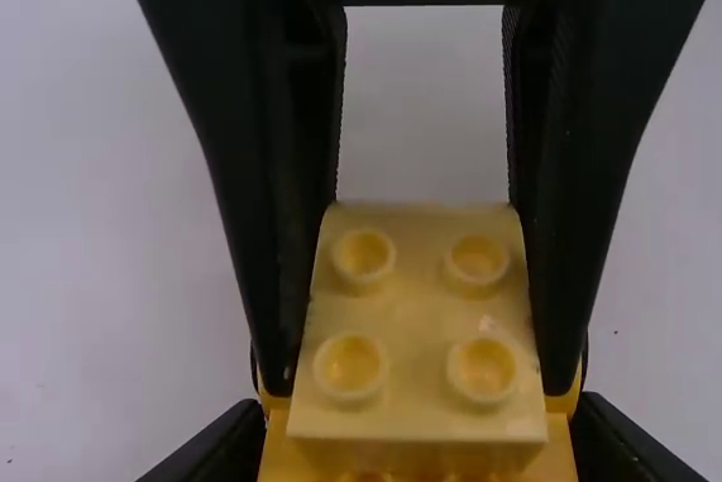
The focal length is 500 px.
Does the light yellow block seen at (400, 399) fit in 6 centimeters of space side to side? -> yes
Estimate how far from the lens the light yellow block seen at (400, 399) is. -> 66 millimeters
